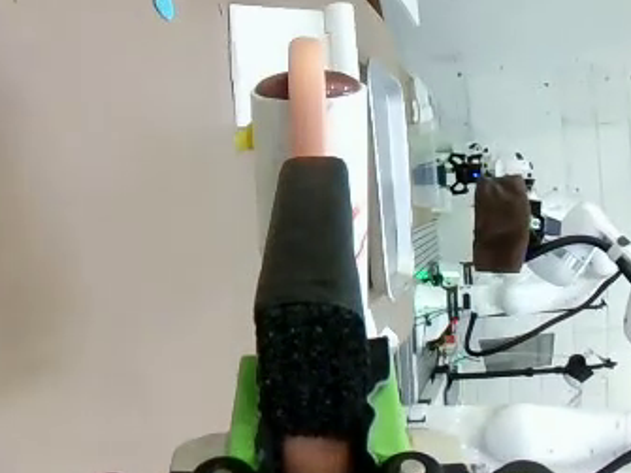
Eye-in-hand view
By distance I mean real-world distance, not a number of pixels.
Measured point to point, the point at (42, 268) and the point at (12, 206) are four centimetres apart.
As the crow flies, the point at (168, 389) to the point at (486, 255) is seventy-eight centimetres.
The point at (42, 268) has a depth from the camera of thirty-one centimetres.
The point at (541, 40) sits three hundred sixty-nine centimetres from the camera.
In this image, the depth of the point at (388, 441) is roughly twelve centimetres.
